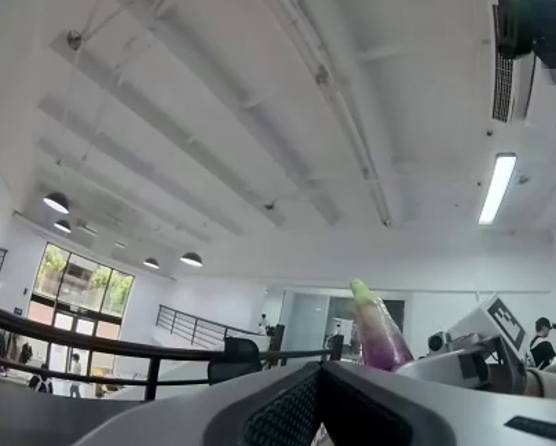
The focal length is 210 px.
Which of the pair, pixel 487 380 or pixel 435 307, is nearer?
pixel 487 380

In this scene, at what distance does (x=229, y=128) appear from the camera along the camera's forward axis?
3086 millimetres

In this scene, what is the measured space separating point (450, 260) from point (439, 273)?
0.298 meters

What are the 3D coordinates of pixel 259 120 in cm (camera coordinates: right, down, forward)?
(-28.1, -140.1, 278.5)

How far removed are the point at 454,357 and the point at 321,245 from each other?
4367 mm

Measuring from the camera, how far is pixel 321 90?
6.163 ft

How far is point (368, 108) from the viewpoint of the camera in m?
1.933

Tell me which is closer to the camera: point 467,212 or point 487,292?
point 487,292

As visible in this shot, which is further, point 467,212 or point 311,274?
point 311,274

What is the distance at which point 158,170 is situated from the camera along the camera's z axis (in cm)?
435.5

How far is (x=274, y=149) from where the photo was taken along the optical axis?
9.995 ft

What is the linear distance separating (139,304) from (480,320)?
8.634 m

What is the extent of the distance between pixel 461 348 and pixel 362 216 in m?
4.066

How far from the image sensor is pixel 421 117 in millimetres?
1830

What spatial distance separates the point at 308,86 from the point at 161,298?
8.056m

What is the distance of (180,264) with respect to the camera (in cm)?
735.9

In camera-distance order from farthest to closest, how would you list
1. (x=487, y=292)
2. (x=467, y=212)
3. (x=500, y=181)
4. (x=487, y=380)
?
(x=467, y=212) > (x=487, y=292) > (x=500, y=181) > (x=487, y=380)

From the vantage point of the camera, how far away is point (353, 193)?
3437mm

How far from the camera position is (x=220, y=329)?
5145 millimetres

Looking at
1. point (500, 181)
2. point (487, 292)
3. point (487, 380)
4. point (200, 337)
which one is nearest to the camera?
point (487, 380)

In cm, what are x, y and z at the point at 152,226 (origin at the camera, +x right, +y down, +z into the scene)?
(-399.0, 1.9, 631.1)

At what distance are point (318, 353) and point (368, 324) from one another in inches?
117.79

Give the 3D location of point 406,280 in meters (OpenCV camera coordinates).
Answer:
(2.124, 0.918, 2.908)
